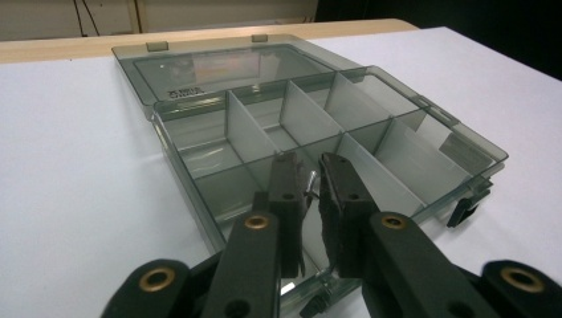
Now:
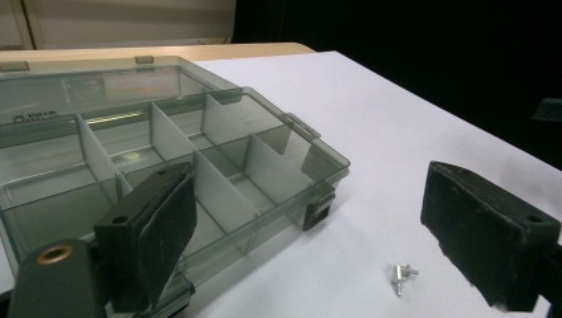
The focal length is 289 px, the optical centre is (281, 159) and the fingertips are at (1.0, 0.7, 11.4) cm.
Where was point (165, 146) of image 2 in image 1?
[297, 125]
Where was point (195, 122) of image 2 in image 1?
[320, 102]
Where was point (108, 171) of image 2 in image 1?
[262, 147]
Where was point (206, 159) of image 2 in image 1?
[355, 142]
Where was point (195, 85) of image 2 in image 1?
[311, 64]
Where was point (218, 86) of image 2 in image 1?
[335, 65]
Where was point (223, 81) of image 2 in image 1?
[343, 60]
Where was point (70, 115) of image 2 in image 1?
[221, 91]
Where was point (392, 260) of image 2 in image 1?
[557, 272]
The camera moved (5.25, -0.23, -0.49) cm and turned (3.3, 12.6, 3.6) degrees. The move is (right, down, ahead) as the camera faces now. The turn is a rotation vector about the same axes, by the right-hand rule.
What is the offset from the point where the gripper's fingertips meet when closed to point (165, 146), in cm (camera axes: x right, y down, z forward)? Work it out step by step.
Match in image 1: (297, 125)
Lens distortion: small
Without the rotation = (297, 125) rotated by (-3.3, -12.6, -3.6) degrees = (231, 143)
Shift in x = 231 − 165 = 66 px
Pixels from centre = 231 − 281 = -50 px
Depth = (focal length × move right − pixels from centre × move ahead) / shift = (289 × 5.25 − (-50) × (-0.49)) / 66 = (1517.25 − 24.5) / 66 = 1492.75 / 66 = 22.6 cm
Right of the camera = (x − centre x) × depth / focal length = (165 − 281) × 22.6 / 289 = -9.1 cm
Down from the camera = (y − centre y) × depth / focal length = (146 − 159) × 22.6 / 289 = -1.0 cm
From the fingertips = (right, down, depth) − fingertips = (-9.1, -1.0, 22.6) − (1.0, 0.7, 11.4) = (-10.1, -1.7, 11.2) cm
Between the fingers? no
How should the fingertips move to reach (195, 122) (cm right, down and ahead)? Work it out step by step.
Match in image 1: (320, 102)
Lens distortion: small
Without the rotation = (320, 102) rotated by (-3.3, -12.6, -3.6) degrees = (253, 119)
Shift in x = 253 − 195 = 58 px
Pixels from centre = 253 − 281 = -28 px
Depth = (focal length × move right − pixels from centre × move ahead) / shift = (289 × 5.25 − (-28) × (-0.49)) / 58 = (1517.25 − 13.72) / 58 = 1503.53 / 58 = 25.9 cm
Right of the camera = (x − centre x) × depth / focal length = (195 − 281) × 25.9 / 289 = -7.7 cm
Down from the camera = (y − centre y) × depth / focal length = (122 − 159) × 25.9 / 289 = -3.3 cm
From the fingertips = (right, down, depth) − fingertips = (-7.7, -3.3, 25.9) − (1.0, 0.7, 11.4) = (-8.7, -4.0, 14.5) cm
Between the fingers? no
